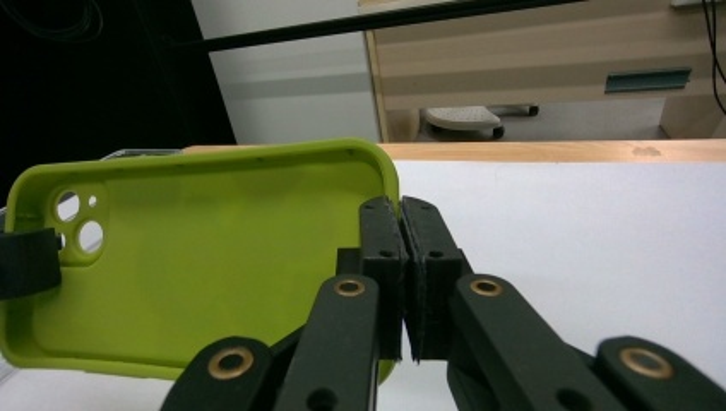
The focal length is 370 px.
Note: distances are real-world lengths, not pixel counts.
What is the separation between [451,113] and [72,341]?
1951 millimetres

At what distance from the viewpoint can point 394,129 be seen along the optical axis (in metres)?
1.647

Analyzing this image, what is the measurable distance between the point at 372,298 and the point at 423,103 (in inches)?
58.47

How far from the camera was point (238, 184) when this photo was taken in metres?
0.121

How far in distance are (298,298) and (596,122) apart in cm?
209.1

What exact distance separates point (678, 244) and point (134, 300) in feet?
1.047

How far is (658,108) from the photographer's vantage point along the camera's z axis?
70.48 inches

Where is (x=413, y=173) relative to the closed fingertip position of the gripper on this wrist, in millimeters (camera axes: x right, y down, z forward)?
(46, -40, 289)

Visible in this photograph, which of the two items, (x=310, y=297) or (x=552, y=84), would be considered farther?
(x=552, y=84)

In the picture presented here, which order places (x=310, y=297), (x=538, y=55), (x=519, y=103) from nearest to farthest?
(x=310, y=297) < (x=538, y=55) < (x=519, y=103)

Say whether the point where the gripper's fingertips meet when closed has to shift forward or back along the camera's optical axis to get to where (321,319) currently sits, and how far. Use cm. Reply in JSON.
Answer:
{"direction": "back", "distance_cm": 5.3}

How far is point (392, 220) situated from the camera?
0.290 ft

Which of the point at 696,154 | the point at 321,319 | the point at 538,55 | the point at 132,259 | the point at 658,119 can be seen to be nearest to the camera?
the point at 321,319

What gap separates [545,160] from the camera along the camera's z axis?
1.350 ft

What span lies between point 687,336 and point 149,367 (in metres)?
0.255

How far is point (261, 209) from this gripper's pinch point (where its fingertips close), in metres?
0.041

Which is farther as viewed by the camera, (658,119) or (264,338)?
(658,119)

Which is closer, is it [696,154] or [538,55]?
[696,154]

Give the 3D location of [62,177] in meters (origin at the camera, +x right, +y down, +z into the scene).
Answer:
(-0.118, -0.011, 0.145)

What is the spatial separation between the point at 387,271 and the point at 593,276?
0.744 feet

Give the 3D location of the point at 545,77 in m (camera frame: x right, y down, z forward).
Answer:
(0.625, -0.435, 1.264)

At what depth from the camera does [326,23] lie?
1.090 m

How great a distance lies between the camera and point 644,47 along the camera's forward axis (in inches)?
43.88

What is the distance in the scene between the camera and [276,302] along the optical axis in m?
0.107

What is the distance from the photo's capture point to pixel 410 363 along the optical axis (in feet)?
0.701

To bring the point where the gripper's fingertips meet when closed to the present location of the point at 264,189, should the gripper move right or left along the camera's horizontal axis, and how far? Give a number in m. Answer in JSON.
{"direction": "left", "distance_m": 0.040}

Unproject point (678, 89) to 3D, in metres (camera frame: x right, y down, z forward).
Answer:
(0.985, -0.359, 1.150)
